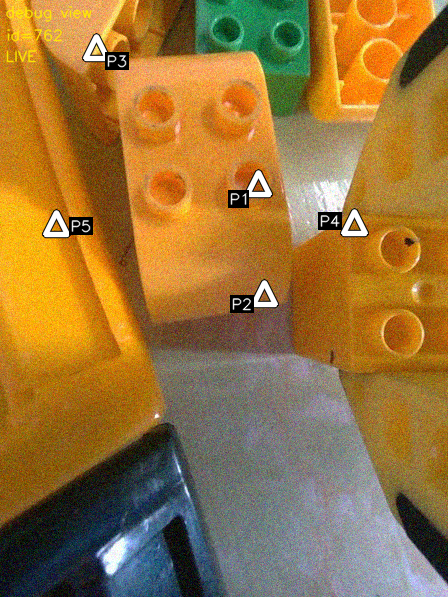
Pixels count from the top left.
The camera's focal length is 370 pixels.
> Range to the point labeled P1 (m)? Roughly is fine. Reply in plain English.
Roughly 0.07 m from the viewpoint.
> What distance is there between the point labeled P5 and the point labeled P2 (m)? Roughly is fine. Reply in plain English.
Approximately 0.04 m.
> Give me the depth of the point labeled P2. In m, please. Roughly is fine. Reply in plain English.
That's 0.08 m.
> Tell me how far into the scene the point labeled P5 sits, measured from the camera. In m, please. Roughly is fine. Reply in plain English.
It's about 0.07 m away.
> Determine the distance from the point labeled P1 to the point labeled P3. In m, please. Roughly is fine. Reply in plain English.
Looks like 0.05 m.
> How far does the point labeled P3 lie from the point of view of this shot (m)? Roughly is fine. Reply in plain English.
Looks like 0.08 m.
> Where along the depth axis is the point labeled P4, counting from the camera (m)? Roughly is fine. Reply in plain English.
Maybe 0.07 m.
